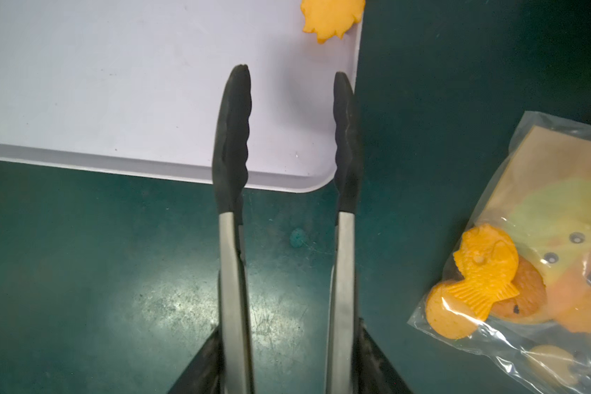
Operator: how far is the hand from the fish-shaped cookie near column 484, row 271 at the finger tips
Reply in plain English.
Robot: The fish-shaped cookie near column 484, row 271 lies roughly 15.8 cm from the fingertips.
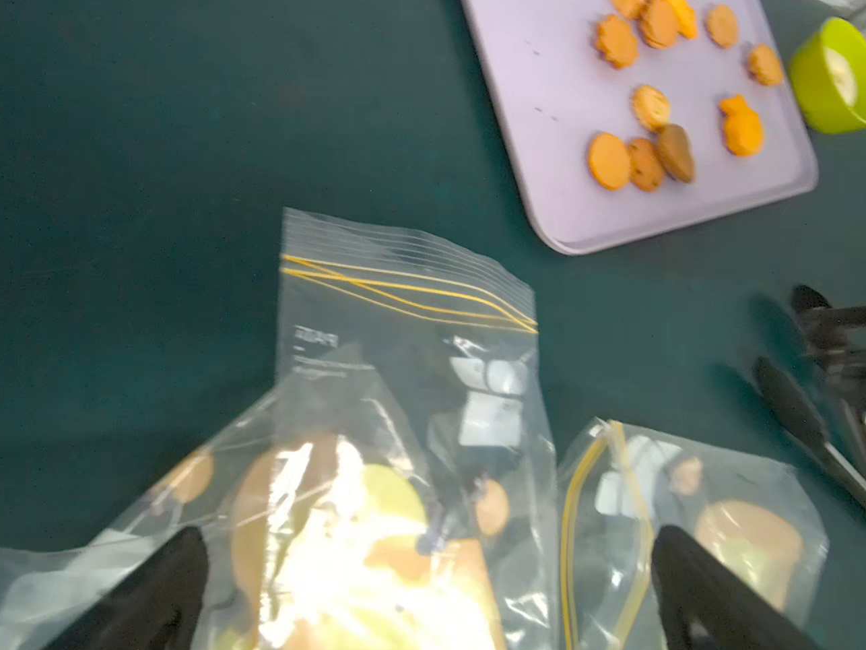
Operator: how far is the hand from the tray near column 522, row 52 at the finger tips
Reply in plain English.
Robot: The tray near column 522, row 52 lies roughly 34.6 cm from the fingertips.
